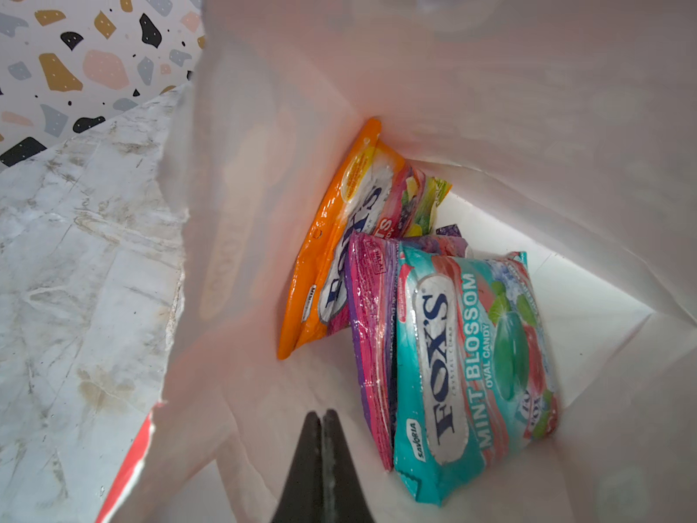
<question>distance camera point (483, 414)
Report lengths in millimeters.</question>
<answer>The depth of point (483, 414) is 176 mm.</answer>
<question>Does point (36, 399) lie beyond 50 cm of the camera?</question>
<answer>no</answer>
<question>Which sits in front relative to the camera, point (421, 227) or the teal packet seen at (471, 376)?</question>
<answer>Of the teal packet seen at (471, 376) and point (421, 227), the one nearer the lens is the teal packet seen at (471, 376).</answer>
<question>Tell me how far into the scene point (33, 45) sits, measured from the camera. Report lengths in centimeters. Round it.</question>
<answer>The camera sees point (33, 45) at a depth of 36 cm.</answer>
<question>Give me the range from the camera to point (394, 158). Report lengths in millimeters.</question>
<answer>From the viewpoint of this photo, point (394, 158) is 171 mm away.</answer>
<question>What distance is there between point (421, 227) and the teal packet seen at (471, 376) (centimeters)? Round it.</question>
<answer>distance from point (421, 227) to the teal packet seen at (471, 376) is roughly 10 cm</answer>
